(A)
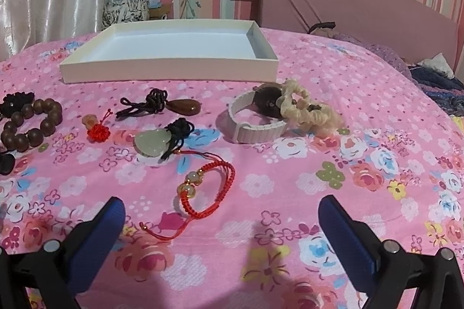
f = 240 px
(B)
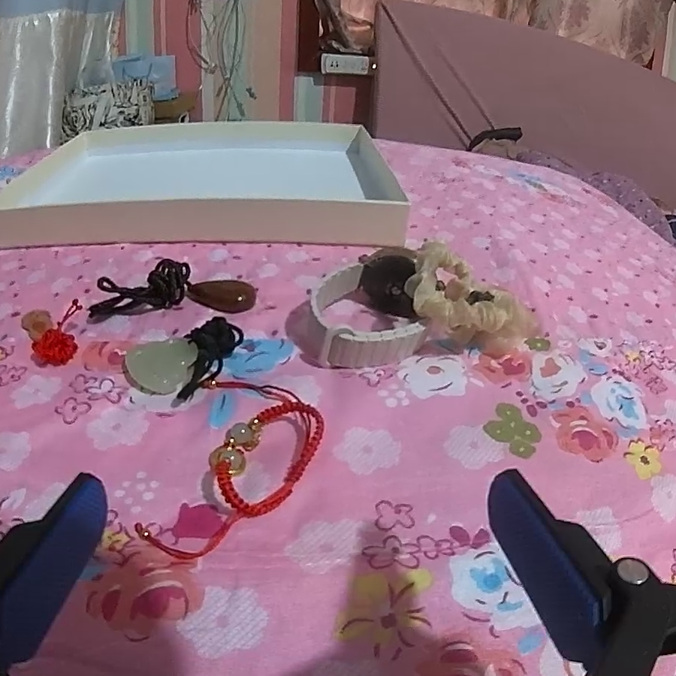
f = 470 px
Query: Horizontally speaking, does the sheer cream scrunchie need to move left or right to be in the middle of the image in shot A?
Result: Left.
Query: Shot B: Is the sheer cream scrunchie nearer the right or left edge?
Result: Right.
